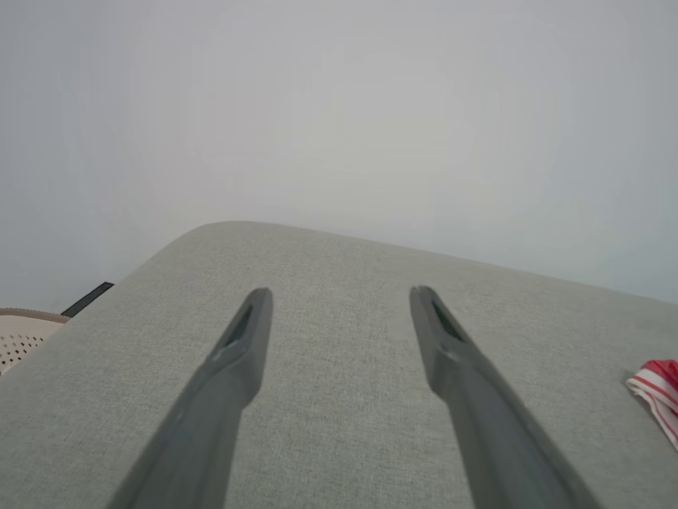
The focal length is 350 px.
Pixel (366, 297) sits 33.5 centimeters from the camera.
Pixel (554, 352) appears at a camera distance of 28.5 centimeters.
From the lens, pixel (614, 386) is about 25.9 centimeters away.
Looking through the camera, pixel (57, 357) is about 25.0 centimeters away.
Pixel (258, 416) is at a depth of 22.5 centimeters.
